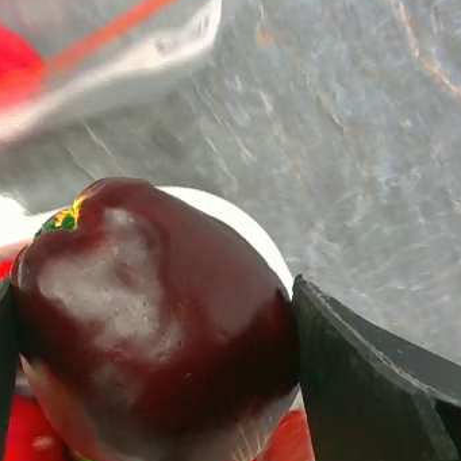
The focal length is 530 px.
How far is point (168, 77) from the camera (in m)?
0.42
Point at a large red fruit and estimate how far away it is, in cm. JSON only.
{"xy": [160, 333], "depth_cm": 11.8}
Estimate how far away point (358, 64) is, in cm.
46.9
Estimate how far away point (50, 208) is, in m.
0.38
